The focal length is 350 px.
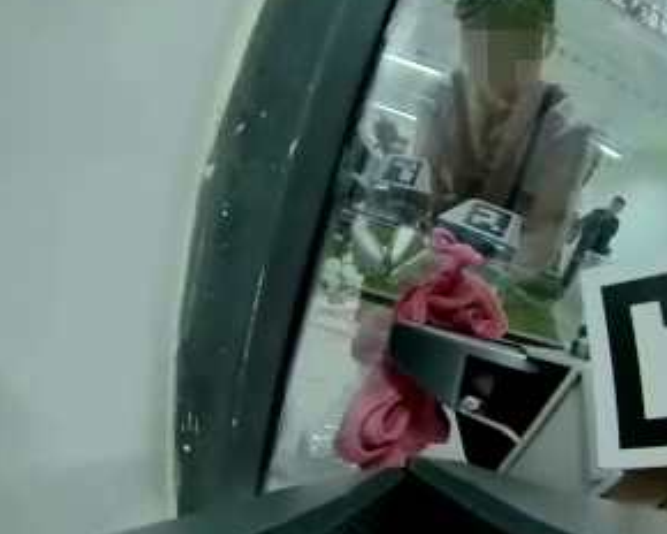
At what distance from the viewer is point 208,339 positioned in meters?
0.16

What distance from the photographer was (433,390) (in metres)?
0.15

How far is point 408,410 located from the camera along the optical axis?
177 millimetres

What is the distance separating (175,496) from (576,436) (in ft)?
0.72

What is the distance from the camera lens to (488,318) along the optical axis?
0.19m

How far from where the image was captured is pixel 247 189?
14.3 cm

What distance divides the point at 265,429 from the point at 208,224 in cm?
18.6

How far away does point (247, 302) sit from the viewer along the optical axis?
15.2 cm

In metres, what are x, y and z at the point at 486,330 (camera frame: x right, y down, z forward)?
(0.091, 0.038, 0.191)

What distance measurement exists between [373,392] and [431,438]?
4.3 cm

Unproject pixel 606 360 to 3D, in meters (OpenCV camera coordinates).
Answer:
(0.082, 0.028, 0.082)

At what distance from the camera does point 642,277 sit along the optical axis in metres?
0.08

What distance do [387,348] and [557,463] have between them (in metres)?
0.11

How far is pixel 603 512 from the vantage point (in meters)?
0.05

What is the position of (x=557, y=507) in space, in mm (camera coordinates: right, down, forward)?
(51, 58, 60)

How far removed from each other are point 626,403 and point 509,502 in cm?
4.8

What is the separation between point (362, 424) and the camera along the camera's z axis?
174 mm

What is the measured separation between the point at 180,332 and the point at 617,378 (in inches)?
6.85
